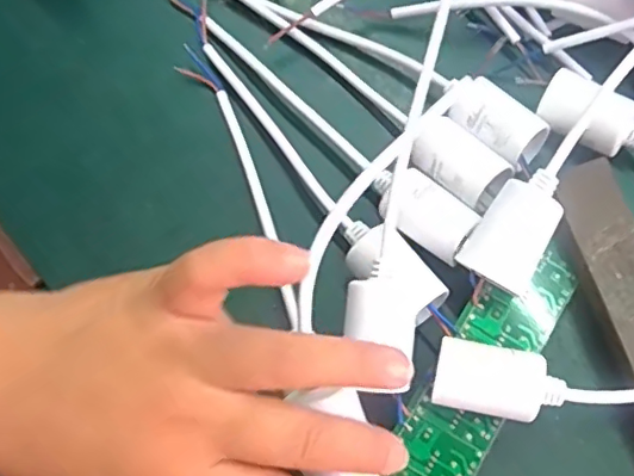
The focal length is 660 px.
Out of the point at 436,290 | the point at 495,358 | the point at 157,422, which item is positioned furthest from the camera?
the point at 436,290

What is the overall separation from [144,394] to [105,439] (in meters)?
0.018

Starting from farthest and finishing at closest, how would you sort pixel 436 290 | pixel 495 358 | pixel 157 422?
pixel 436 290 > pixel 495 358 > pixel 157 422

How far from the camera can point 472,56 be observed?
35.6cm

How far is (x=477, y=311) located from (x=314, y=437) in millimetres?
104

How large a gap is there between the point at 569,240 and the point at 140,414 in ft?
0.602

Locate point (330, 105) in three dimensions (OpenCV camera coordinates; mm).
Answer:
(9, -69, 356)

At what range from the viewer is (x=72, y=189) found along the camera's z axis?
0.363 m

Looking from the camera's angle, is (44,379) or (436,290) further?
(436,290)

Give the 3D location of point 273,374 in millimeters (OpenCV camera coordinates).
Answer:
(-13, 44, 216)

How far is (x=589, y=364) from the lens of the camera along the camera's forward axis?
0.930 feet

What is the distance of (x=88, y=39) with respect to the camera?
0.374 metres

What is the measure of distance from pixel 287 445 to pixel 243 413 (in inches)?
0.70

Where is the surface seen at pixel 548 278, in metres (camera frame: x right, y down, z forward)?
(0.105, 0.018, 0.287)

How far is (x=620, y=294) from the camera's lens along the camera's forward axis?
266mm

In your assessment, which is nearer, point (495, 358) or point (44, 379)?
point (44, 379)

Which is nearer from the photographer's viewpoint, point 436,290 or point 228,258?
point 228,258

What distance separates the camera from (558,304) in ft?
0.928

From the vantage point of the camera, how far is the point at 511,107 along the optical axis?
0.302 metres

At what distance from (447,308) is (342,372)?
99 mm

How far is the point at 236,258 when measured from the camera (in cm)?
21.6

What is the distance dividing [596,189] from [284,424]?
0.167 metres

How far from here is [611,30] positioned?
30.3 centimetres
